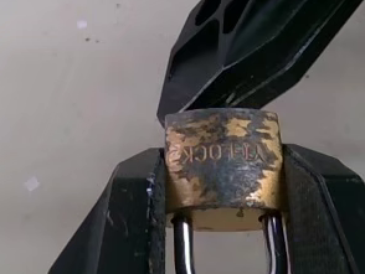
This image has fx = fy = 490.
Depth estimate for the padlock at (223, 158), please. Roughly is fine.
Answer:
9 cm.
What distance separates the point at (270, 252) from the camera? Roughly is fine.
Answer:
9 cm.
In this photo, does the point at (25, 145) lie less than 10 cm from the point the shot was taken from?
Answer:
No.
